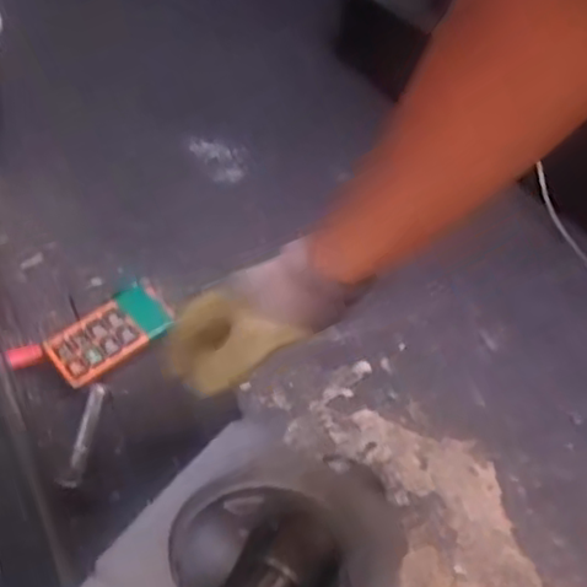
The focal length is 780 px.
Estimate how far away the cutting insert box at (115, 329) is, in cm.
96.6
